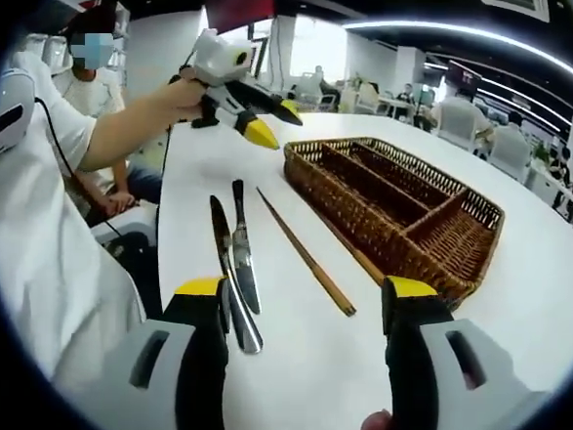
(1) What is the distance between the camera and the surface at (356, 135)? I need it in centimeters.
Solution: Around 61.3 cm.
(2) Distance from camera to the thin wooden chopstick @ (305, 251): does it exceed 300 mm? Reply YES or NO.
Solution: NO.
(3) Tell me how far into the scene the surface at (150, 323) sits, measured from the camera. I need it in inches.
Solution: Estimated at 2.3 in.
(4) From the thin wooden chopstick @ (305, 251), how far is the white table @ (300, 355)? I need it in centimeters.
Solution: Close to 11.2 cm.
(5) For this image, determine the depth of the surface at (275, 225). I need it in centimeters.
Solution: Looks like 25.4 cm.
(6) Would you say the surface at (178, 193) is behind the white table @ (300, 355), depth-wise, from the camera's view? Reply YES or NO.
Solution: YES.
